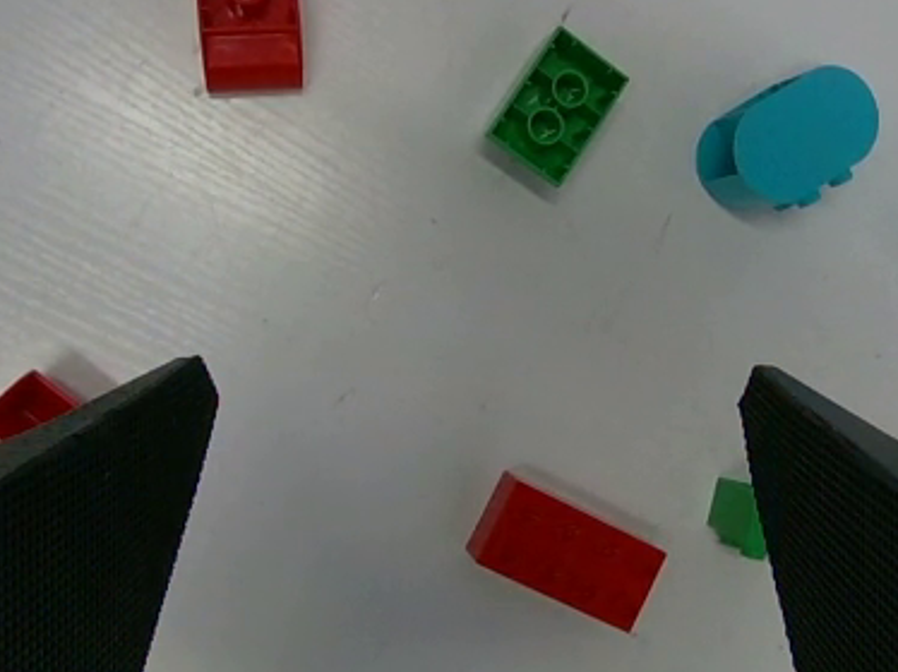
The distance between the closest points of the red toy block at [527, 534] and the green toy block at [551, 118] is 10 cm.
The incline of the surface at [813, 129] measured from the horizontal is 1°.
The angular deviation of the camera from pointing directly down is 11°.
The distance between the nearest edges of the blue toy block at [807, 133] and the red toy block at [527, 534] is 12 cm.
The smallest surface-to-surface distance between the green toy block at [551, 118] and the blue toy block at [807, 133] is 4 cm.
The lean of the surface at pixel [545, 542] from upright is 89°.
